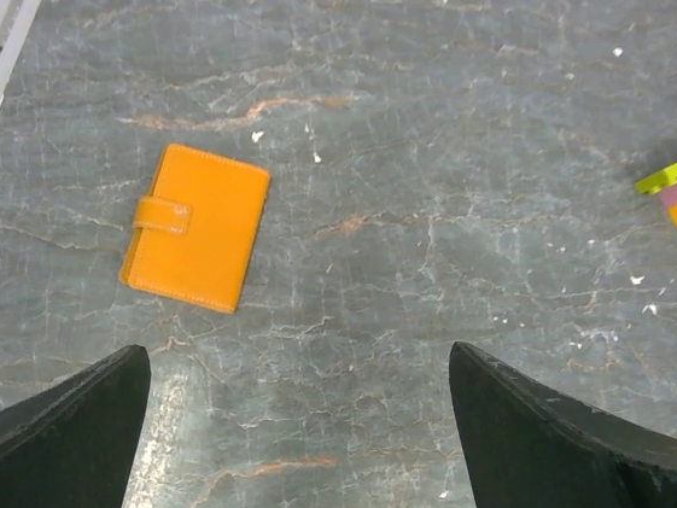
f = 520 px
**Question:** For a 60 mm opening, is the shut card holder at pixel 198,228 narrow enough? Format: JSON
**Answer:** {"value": false}

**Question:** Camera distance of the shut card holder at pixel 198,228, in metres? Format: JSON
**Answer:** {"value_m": 0.349}

